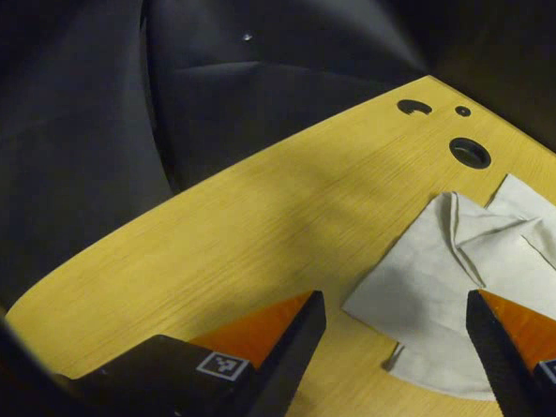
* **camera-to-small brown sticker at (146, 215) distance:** Not in view.
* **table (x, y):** (249, 223)
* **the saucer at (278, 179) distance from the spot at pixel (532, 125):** No saucer in view.
